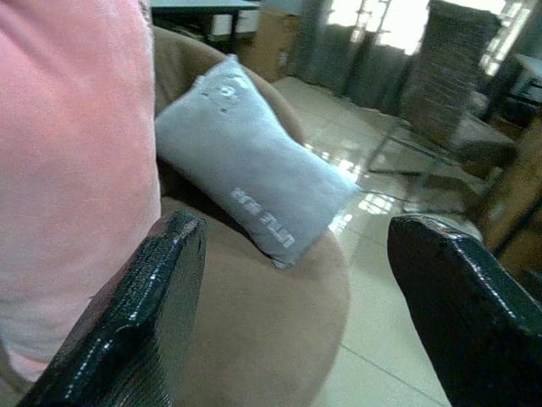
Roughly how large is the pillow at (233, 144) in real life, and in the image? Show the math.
Real size: about 36.9 cm
Edges: (186, 94), (319, 235)
Size in pixels = sqrt((319 - 186)^2 + (235 - 94)^2) = 194 px
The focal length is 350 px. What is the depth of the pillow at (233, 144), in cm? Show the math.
Depth = focal length * real size / size in pixels = 350 * 36.9 / 194 = 66.6 cm
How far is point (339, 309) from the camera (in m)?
0.611
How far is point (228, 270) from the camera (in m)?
0.596
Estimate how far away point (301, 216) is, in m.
0.628
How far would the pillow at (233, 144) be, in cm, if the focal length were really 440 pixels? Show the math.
Depth = focal length * real size / size in pixels = 440 * 36.9 / 194 = 83.7 cm
